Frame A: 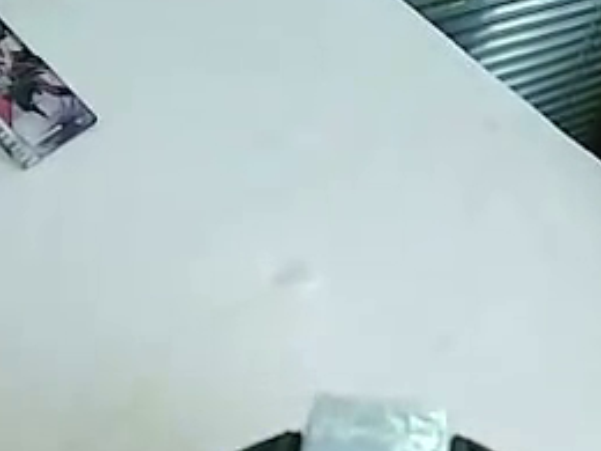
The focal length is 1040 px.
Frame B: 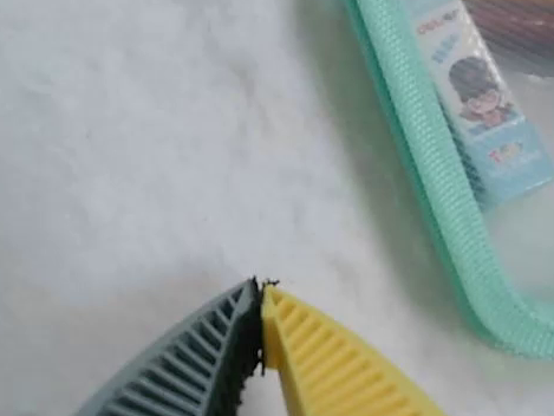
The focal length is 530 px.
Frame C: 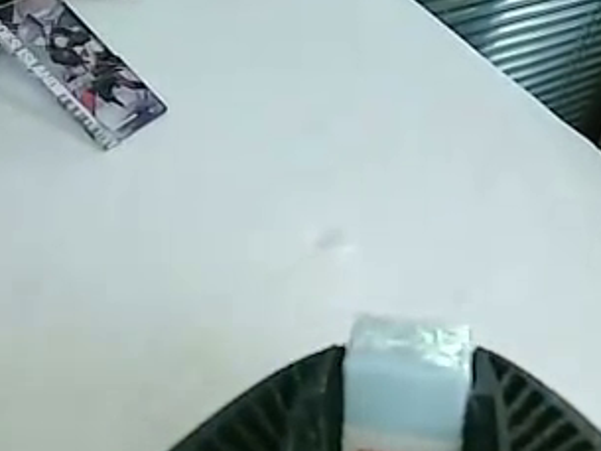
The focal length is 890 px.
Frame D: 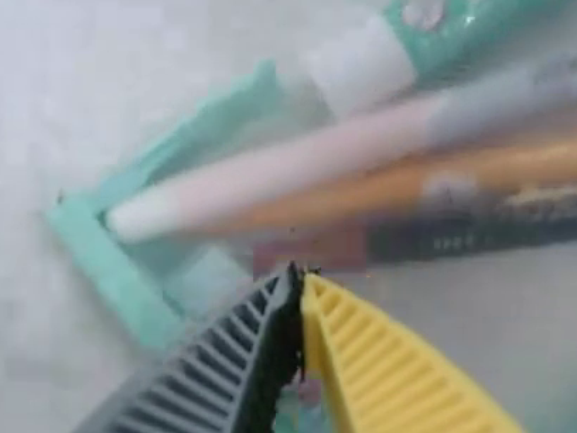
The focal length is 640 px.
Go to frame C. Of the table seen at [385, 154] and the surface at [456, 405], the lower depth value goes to the surface at [456, 405].
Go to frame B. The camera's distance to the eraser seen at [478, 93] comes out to 0.15 m.
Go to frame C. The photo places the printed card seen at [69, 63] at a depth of 0.54 m.
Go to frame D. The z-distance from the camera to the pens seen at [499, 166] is 0.15 m.
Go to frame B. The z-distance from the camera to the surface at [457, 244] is 0.13 m.
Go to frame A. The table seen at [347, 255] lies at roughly 0.51 m from the camera.
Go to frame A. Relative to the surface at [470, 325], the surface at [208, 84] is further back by 0.11 m.
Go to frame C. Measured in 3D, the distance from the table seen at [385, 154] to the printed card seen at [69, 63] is 0.19 m.
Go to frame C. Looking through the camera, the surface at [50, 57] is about 0.54 m away.
